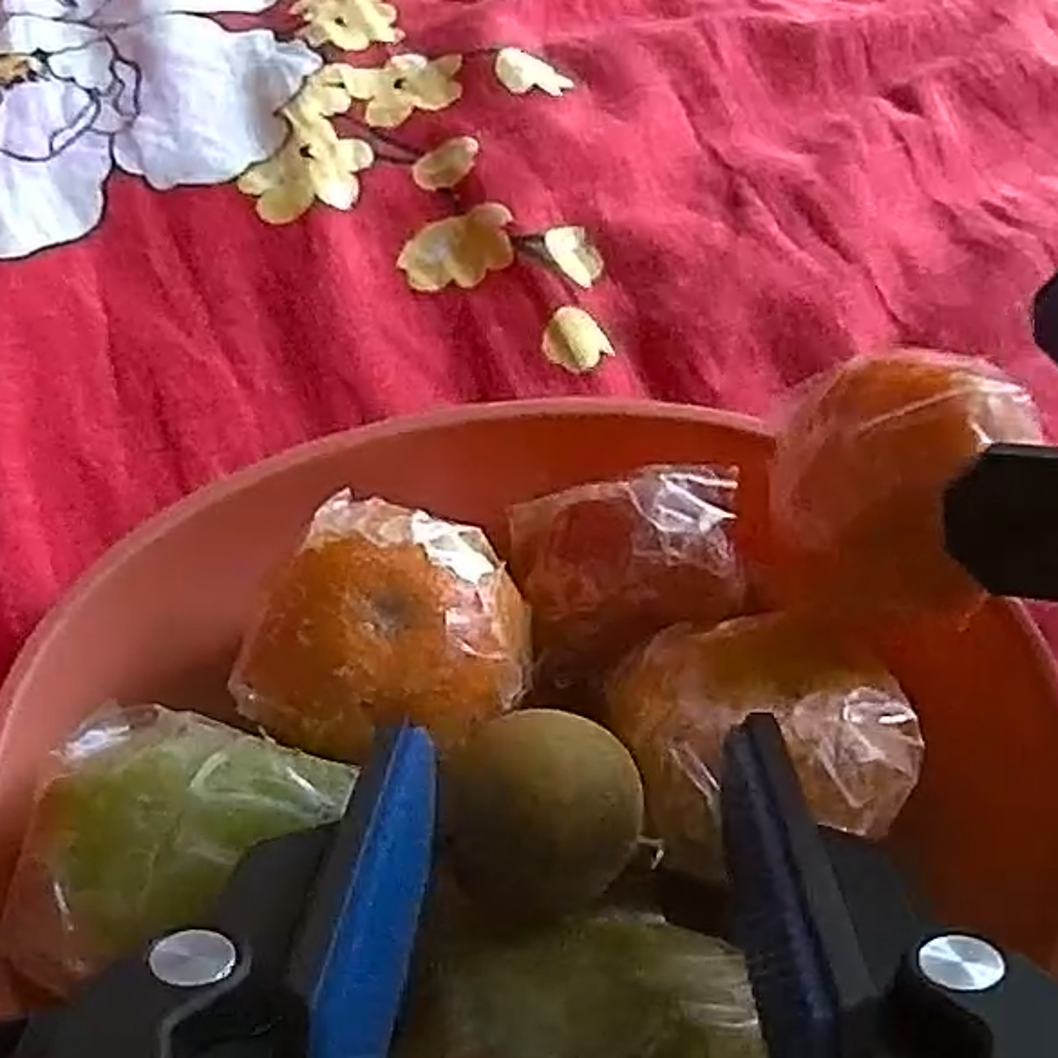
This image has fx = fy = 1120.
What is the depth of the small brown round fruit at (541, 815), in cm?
13.4
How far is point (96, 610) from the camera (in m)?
0.148
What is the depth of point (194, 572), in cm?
15.8
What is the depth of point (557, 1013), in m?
0.109
